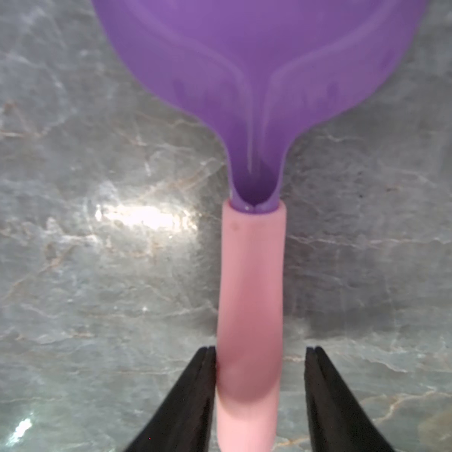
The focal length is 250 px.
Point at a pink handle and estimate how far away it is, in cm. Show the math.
Location: (257, 397)
Opposite edges: (218, 326), (282, 328)
Size in the image = √((282 − 218)² + (328 − 326)²) = 64 px
Physical size ≈ 2.1 cm
Depth = focal length × physical size ÷ size in the image = 250 × 2.1 ÷ 64 = 8.2 cm
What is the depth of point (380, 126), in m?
0.069
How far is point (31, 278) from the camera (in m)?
0.094
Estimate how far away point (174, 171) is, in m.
0.076
